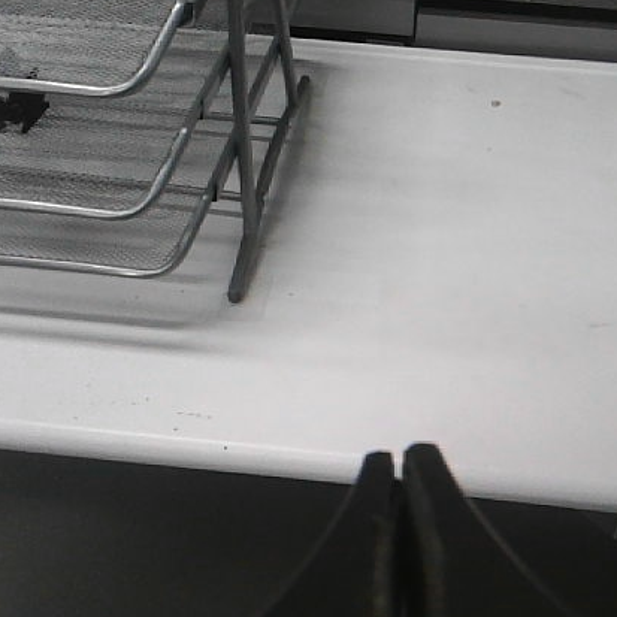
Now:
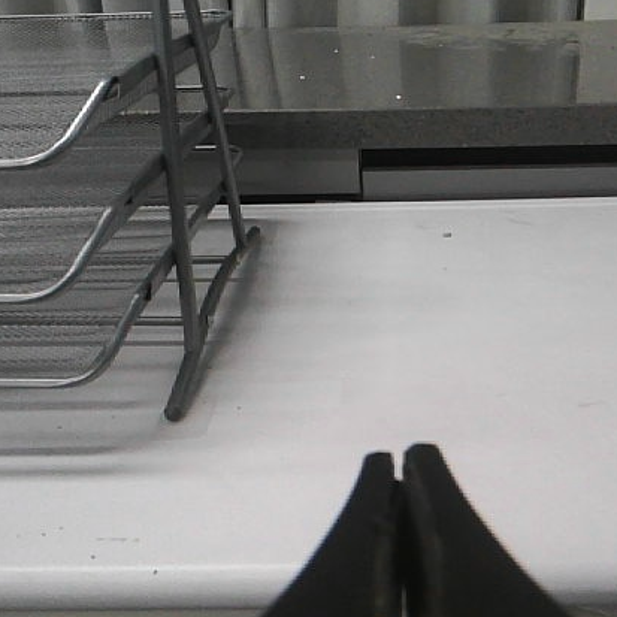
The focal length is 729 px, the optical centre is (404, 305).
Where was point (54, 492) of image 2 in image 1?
[138, 363]
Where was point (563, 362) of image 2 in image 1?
[586, 275]
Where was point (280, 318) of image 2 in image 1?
[328, 194]
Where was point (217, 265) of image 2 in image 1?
[271, 129]
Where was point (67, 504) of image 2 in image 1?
[151, 376]
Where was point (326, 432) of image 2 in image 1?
[366, 329]
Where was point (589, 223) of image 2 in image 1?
out of view
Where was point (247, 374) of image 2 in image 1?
[298, 257]
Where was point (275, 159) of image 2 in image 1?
out of view
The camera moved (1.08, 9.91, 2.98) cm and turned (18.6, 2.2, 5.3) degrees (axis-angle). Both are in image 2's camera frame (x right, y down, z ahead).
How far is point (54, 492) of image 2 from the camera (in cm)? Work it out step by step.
In image 1: (138, 363)
Lens distortion: small
With the camera's turn undone = (138, 363) rotated by (-18.6, -2.2, -5.3) degrees = (99, 649)
Shift in y = 649 − 492 = 157 px
Pixels from centre = 649 − 305 = 344 px
Depth = (focal length × move down − pixels from centre × move ahead) / shift = (729 × 9.91 − 344 × 2.98) / 157 = (7224.39 − 1025.12) / 157 = 6199.27 / 157 = 39.5 cm
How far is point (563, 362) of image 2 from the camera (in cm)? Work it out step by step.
In image 1: (586, 275)
Lens distortion: small
With the camera's turn undone = (586, 275) rotated by (-18.6, -2.2, -5.3) degrees = (570, 500)
Shift in y = 500 − 362 = 138 px
Pixels from centre = 500 − 305 = 195 px
Depth = (focal length × move down − pixels from centre × move ahead) / shift = (729 × 9.91 − 195 × 2.98) / 138 = (7224.39 − 581.1) / 138 = 6643.29 / 138 = 48.1 cm
